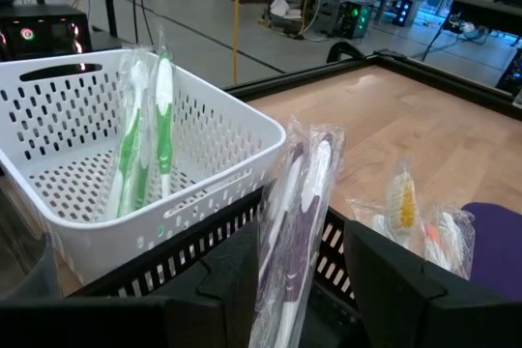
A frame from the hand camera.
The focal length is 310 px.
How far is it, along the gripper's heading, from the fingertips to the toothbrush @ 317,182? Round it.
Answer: ~0.08m
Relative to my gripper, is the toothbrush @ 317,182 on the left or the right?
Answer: right
